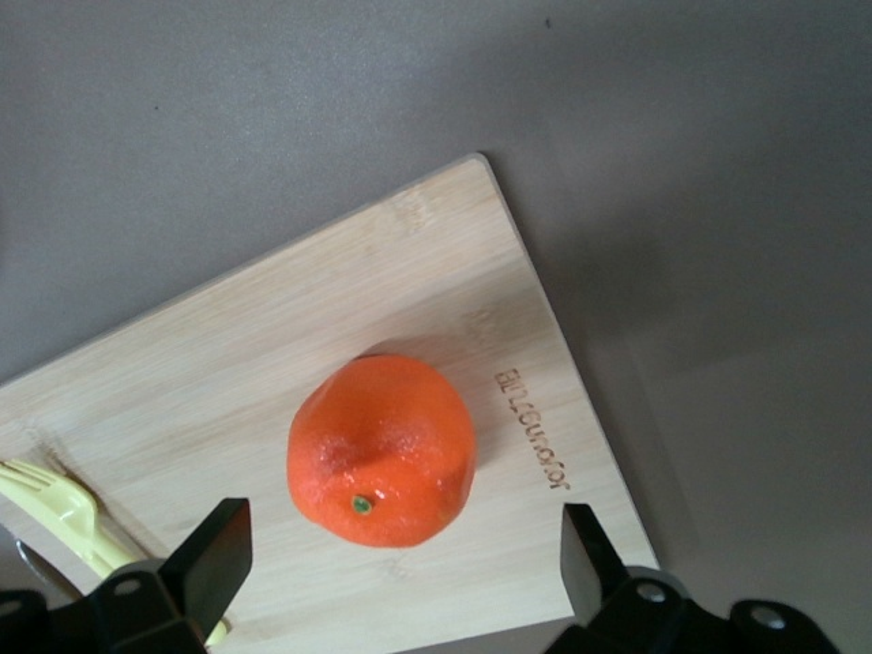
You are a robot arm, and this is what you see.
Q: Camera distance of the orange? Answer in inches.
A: 7.0
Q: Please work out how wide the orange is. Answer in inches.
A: 2.7
